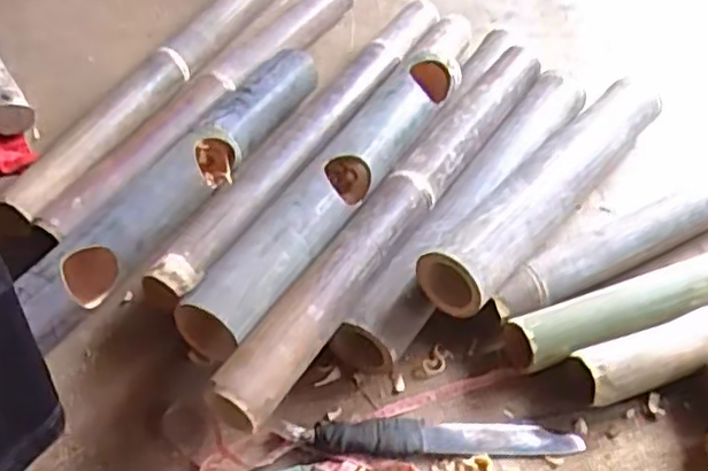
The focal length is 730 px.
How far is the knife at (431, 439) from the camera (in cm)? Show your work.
Opposite edges: (309, 437), (580, 437)
Real size across the view ~ 25.9 cm
Size in the image = 580 - 309 = 271 px
Depth = focal length * real size / size in the image = 730 * 25.9 / 271 = 69.8 cm
